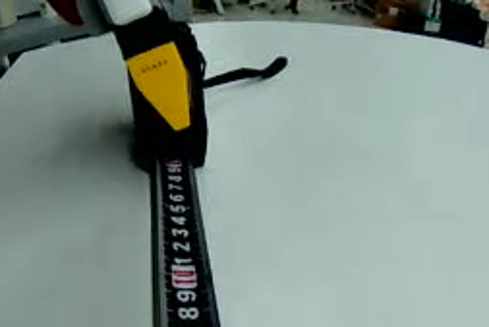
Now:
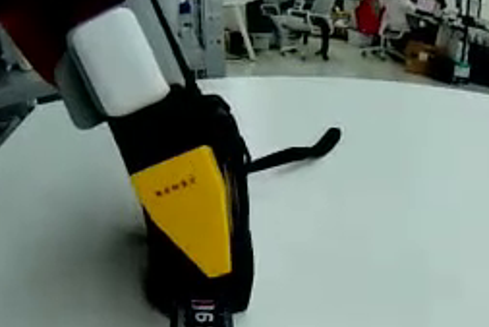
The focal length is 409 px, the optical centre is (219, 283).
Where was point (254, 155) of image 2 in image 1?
[211, 72]
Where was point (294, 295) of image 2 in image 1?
[244, 158]
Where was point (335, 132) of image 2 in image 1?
[284, 59]
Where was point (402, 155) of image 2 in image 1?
[342, 77]
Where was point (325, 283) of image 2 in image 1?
[268, 152]
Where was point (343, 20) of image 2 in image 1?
out of view
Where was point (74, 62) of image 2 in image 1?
out of view
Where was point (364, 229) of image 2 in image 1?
[301, 121]
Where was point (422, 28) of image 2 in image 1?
out of view
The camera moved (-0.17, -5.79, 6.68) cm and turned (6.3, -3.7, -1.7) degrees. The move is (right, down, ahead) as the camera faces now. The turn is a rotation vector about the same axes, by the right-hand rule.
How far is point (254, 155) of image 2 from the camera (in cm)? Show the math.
In image 1: (211, 72)
Lens distortion: too large to triangulate
Estimated depth ≈ 32.0 cm
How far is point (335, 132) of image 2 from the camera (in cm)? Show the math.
In image 1: (284, 59)
Lens distortion: too large to triangulate
Estimated depth ≈ 34.5 cm
